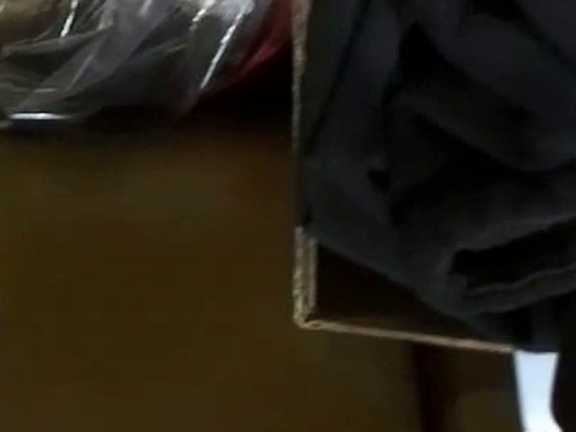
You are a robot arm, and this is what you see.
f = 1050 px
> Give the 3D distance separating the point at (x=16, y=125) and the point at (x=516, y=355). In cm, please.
28.8cm
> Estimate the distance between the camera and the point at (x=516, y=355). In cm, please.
42.3cm
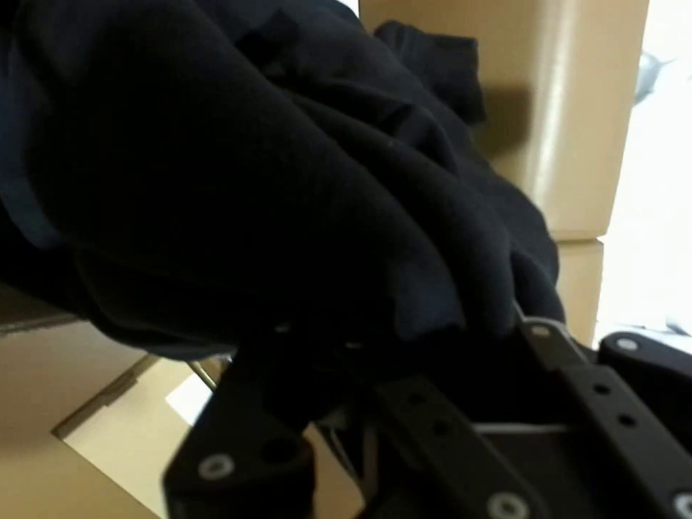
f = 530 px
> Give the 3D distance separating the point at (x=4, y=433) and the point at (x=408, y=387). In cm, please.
73.2cm
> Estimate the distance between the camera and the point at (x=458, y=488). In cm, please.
7.4cm
